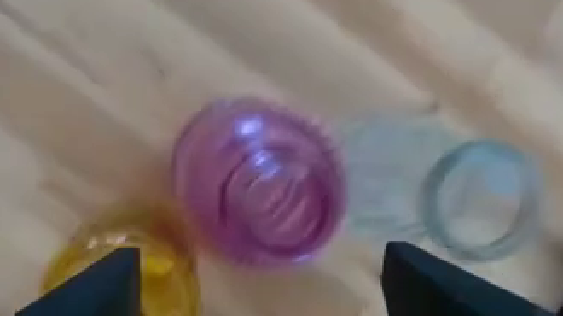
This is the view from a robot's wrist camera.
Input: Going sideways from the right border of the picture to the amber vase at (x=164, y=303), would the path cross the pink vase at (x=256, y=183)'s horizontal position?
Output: yes
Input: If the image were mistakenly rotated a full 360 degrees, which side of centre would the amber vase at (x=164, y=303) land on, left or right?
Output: left
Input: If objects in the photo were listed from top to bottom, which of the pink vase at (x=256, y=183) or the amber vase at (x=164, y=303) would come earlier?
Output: the pink vase
